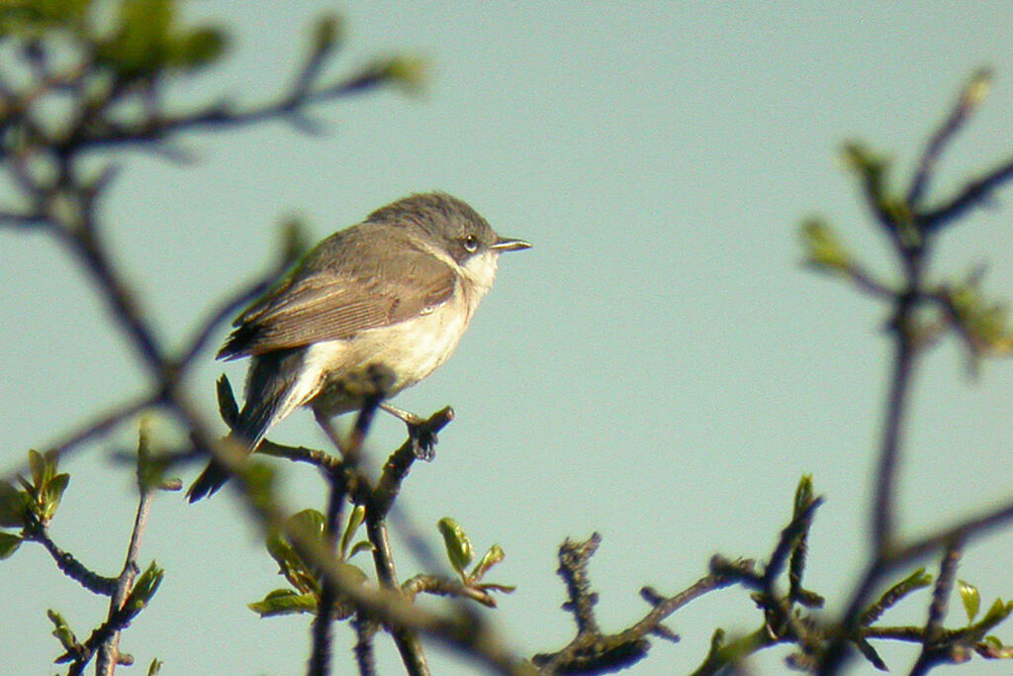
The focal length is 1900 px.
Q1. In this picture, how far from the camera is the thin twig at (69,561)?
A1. 55.6 cm

